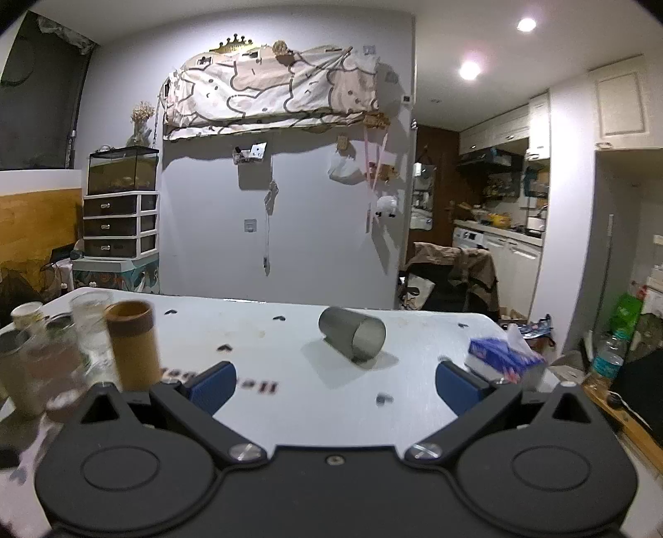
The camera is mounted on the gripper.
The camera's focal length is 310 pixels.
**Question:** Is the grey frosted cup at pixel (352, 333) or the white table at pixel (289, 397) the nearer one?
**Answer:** The white table

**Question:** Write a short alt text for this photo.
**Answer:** A robot gripper faces a white table in a home, with cups and a tissue pack on it and a kitchen in the background.

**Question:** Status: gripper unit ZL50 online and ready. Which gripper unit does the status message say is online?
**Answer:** The status message says unit ZL50 is online.

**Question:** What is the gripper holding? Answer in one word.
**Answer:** Nothing

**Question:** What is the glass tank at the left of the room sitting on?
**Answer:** A stack of drawers

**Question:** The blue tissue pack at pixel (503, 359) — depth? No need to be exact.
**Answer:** 40 centimetres

